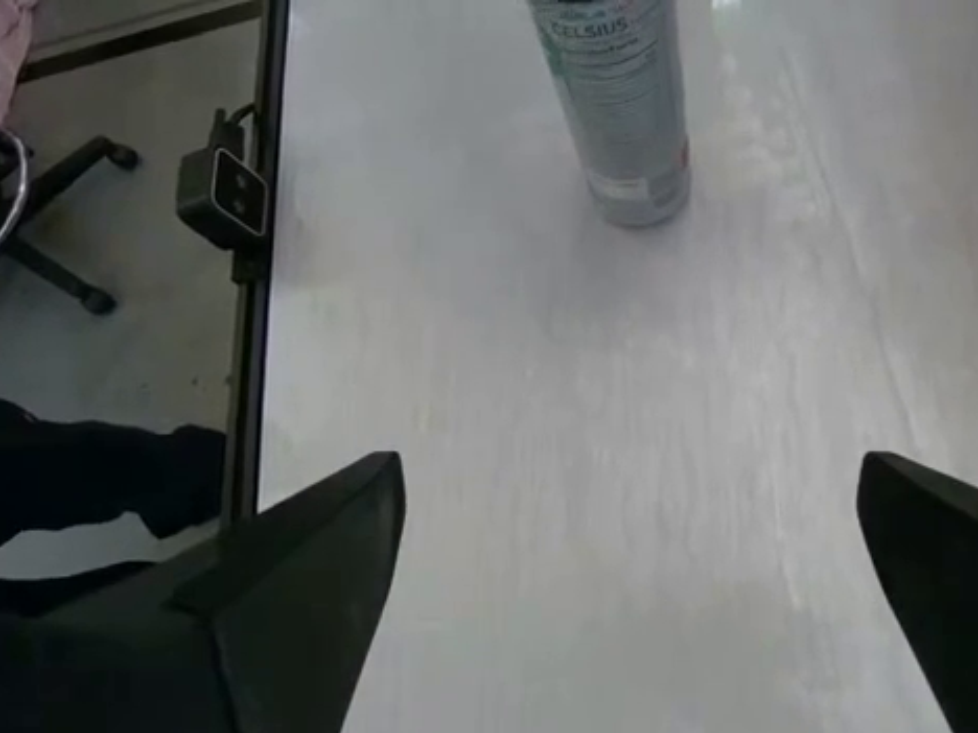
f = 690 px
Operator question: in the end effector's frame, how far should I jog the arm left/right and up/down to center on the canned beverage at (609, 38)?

Right 3 mm, up 85 mm.

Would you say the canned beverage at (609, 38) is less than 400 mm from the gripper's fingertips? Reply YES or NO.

YES.

